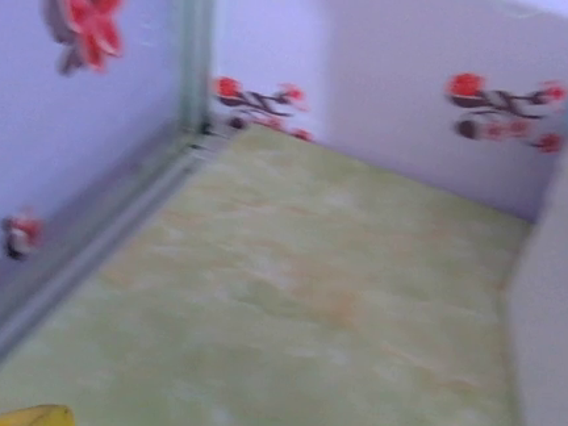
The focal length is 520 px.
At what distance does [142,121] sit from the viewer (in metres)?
0.522

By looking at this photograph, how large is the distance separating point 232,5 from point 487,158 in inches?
11.26

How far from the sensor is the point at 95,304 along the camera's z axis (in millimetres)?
358

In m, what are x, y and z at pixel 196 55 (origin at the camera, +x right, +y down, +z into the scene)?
(-0.086, -0.156, 0.532)

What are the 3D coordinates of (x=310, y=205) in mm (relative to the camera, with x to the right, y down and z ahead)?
(25, -6, 470)

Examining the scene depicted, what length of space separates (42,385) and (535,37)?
441mm

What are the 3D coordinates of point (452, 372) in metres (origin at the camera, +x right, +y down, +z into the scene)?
(0.119, 0.112, 0.349)

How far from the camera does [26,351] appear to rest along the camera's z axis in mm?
325

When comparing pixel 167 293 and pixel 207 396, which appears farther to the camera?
pixel 167 293

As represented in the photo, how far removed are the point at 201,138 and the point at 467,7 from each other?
0.290 m

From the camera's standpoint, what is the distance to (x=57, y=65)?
394 mm

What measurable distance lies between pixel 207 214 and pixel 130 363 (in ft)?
0.495

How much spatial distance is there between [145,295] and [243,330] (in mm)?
74

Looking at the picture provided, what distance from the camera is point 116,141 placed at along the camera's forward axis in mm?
494

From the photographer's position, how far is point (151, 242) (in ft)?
1.345

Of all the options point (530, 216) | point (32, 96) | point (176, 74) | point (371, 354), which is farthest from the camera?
point (176, 74)

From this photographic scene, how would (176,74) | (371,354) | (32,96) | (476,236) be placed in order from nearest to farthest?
1. (371,354)
2. (32,96)
3. (476,236)
4. (176,74)

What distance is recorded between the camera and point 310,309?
37.8 centimetres

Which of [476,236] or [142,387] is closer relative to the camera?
[142,387]

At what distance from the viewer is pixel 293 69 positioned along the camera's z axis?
519 millimetres

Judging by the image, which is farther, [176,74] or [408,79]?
[176,74]

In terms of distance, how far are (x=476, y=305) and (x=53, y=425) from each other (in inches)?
14.55

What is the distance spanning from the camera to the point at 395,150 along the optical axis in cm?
52.4
